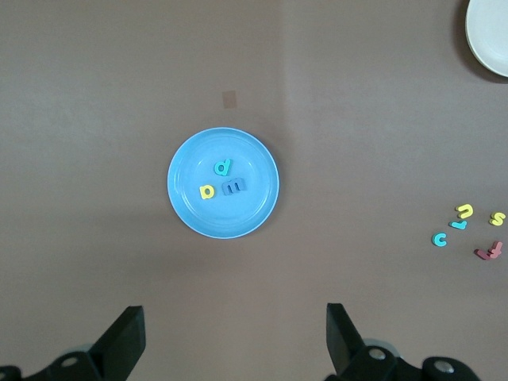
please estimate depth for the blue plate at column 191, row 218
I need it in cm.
56.6 cm
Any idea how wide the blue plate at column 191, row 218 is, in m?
0.201 m
